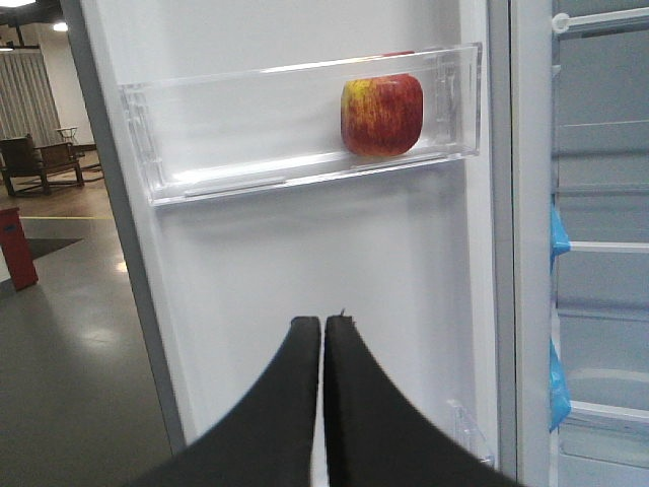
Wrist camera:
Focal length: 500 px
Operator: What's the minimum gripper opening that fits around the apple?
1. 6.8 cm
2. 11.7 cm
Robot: 1
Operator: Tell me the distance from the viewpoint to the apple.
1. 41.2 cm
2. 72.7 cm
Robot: 1
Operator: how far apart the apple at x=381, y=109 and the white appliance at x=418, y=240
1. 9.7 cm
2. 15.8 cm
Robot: 2
